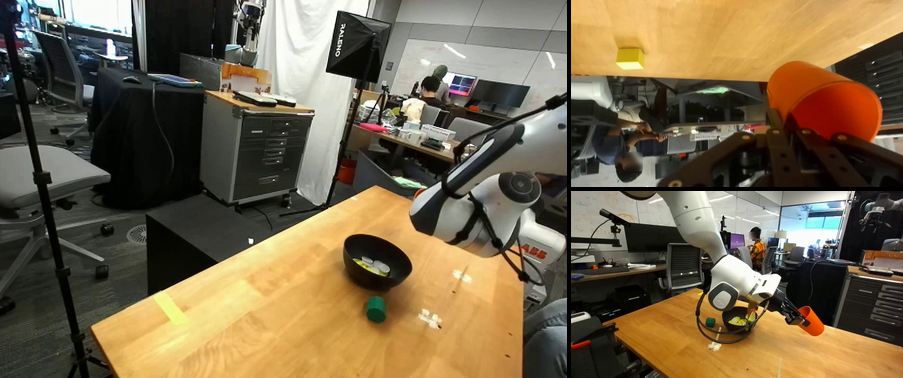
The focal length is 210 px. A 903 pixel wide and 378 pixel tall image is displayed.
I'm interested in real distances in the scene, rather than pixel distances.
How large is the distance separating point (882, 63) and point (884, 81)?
11.0 centimetres

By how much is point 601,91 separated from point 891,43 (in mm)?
1988

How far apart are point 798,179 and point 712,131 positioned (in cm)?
234.8

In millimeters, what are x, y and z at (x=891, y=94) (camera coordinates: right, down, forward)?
(873, 9, 1214)

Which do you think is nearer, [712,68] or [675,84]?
[712,68]

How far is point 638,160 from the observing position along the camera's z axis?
2.217m

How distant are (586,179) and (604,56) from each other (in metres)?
4.063

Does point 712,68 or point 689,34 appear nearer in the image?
point 689,34

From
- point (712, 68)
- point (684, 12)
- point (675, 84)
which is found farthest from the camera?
point (675, 84)

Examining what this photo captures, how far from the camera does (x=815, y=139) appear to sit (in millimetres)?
119

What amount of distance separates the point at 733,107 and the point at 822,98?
2701 millimetres

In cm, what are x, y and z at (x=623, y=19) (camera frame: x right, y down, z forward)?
(-14.7, -9.6, 28.3)

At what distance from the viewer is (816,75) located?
0.157 m

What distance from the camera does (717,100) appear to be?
100.72 inches

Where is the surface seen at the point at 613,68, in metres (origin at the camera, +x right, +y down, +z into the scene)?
(-0.252, -0.051, 0.441)

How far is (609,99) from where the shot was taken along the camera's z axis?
182.8 centimetres

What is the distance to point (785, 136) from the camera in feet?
0.401

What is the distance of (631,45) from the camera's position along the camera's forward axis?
0.352 metres

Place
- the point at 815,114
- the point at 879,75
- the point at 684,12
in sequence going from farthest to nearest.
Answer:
1. the point at 879,75
2. the point at 684,12
3. the point at 815,114

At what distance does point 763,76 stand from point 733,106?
7.376 ft

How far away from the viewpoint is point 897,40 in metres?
1.207

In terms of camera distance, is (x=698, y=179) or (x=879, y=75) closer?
(x=698, y=179)

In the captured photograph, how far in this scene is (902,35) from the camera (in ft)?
3.892
